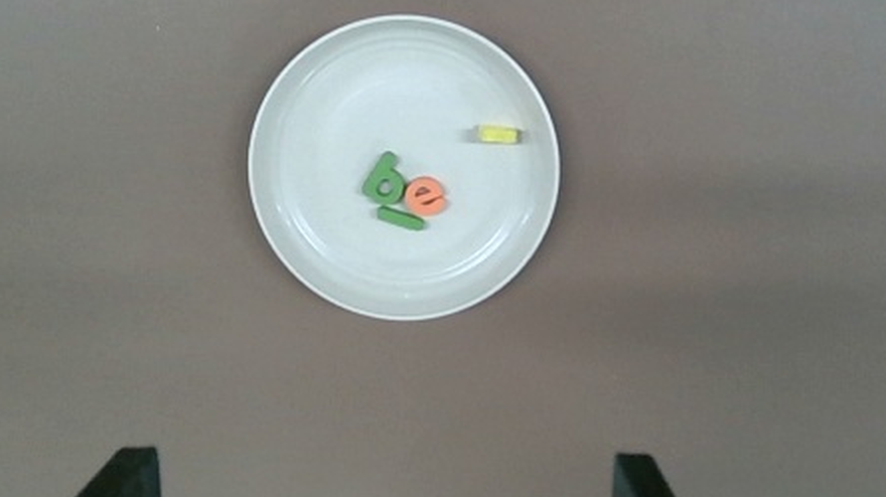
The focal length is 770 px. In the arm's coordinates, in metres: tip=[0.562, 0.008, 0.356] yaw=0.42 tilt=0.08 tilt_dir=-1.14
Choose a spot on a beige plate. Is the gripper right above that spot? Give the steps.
Beige plate: pixel (334, 98)
Where the gripper would land: (421, 177)
Error right in the picture ≈ -0.055 m
Error up in the picture ≈ 0.053 m
Picture right, in the arm's axes = (cos(yaw), sin(yaw)) = (cos(0.42), sin(0.42)) = (0.913, 0.408)
Picture up, in the arm's axes = (-sin(yaw), cos(yaw)) = (-0.408, 0.913)
Move = error right · picture right + error up · picture up = -0.055 · (0.913, 0.408) + 0.053 · (-0.408, 0.913) = (-0.072, 0.026) m
Goal = tip + move = (0.562, 0.008) + (-0.072, 0.026) = (0.490, 0.034) m
Length of the move = √((-0.072)² + 0.026²) = 0.077 m
Lined up (within 0.02 m)? 0.077 ≥ 0.02, so no
